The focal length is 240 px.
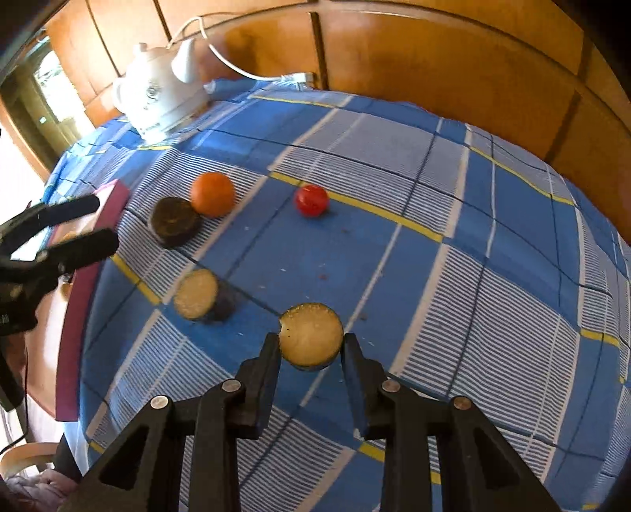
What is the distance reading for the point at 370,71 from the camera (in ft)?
0.858

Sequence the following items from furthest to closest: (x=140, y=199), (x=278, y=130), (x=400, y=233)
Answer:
1. (x=278, y=130)
2. (x=140, y=199)
3. (x=400, y=233)

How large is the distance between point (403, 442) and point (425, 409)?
22mm

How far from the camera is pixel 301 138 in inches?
9.43

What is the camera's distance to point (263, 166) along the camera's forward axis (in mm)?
225

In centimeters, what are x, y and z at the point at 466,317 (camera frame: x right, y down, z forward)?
(10.7, 2.9, 14.0)

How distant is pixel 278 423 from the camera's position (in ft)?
0.416

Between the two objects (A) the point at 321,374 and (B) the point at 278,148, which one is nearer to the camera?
(A) the point at 321,374

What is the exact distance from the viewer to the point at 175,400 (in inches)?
5.33

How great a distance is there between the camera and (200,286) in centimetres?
14.5

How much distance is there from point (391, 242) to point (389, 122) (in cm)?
17.8

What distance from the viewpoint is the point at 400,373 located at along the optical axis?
132mm

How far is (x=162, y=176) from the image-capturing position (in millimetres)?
235

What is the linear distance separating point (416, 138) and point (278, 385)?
277 millimetres

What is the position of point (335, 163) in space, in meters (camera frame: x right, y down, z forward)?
(0.023, -0.107, 0.214)

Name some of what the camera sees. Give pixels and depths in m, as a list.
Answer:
- small red fruit (312, 201): 0.178 m
- dark round fruit (173, 221): 0.176 m
- blue plaid tablecloth (453, 244): 0.163 m

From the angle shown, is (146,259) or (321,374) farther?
(146,259)

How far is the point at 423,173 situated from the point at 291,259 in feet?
0.488
